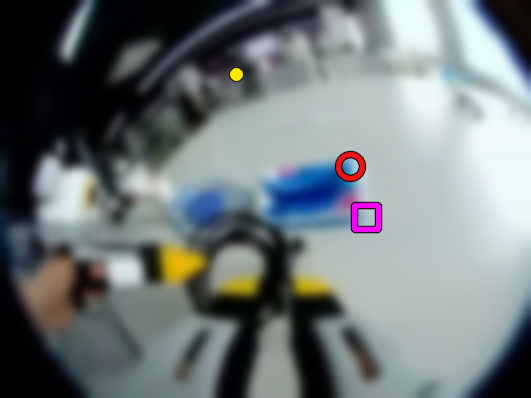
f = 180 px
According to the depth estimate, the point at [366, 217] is 18.4 cm from the camera.
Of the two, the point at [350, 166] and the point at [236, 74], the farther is the point at [236, 74].
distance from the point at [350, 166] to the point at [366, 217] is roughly 6.4 cm
